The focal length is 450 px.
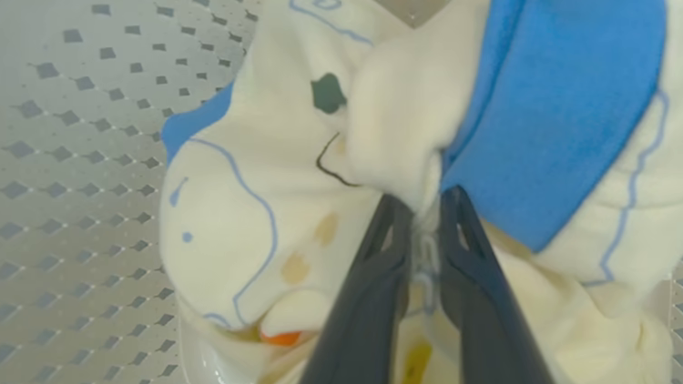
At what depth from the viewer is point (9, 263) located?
188mm

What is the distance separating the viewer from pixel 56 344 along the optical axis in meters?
0.205

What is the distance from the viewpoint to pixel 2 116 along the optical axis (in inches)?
6.80

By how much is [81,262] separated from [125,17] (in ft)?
0.349

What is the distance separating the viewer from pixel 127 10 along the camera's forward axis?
0.172m

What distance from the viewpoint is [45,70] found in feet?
0.579

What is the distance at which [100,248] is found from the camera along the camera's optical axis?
0.732 feet

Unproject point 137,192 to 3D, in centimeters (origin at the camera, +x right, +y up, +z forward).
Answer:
(-9.4, 0.1, 23.3)

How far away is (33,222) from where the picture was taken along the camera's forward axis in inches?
7.67

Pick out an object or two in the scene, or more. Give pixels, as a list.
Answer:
- clothes [575,86]

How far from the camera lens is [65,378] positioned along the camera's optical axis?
20.5 centimetres

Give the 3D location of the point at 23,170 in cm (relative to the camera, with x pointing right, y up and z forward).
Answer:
(-11.7, 0.9, 18.7)
